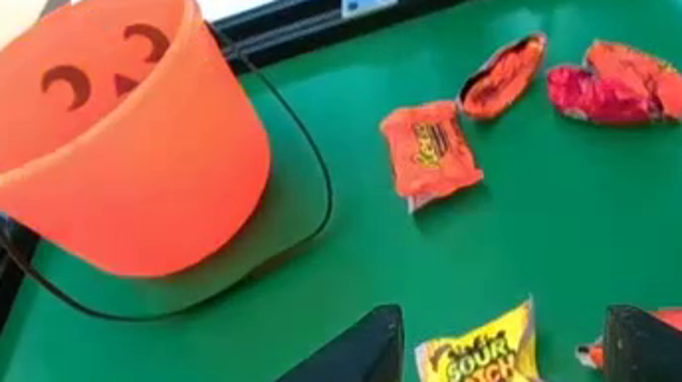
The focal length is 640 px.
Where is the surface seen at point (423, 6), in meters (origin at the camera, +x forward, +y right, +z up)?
(0.524, 0.068, 0.148)

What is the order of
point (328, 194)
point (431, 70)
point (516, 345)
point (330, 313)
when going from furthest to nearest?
point (431, 70)
point (328, 194)
point (330, 313)
point (516, 345)

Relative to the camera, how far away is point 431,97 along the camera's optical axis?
1.510 ft

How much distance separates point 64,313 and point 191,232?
0.429 feet

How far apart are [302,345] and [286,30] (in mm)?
307

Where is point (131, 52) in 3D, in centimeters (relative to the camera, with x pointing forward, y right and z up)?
(48.6, -14.6, 9.8)

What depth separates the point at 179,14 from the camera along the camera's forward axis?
441mm

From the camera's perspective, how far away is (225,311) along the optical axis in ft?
1.351

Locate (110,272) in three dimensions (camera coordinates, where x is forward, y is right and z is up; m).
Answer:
(0.447, -0.151, -0.055)

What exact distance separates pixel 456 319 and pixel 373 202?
0.109 metres

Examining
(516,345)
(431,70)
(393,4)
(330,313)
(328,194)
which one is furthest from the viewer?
(393,4)

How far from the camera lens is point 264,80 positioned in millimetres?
557

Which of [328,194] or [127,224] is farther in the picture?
[328,194]

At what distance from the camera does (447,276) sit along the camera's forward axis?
358mm

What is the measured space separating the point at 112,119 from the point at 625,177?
0.906ft

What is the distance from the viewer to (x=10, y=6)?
864 mm

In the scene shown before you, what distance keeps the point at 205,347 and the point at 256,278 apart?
0.173 ft

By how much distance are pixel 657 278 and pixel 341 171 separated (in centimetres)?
22.2

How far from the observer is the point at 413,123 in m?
0.425

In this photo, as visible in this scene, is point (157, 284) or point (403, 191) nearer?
point (403, 191)

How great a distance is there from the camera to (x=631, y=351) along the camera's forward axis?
0.085 m

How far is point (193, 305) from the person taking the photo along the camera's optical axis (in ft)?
1.385
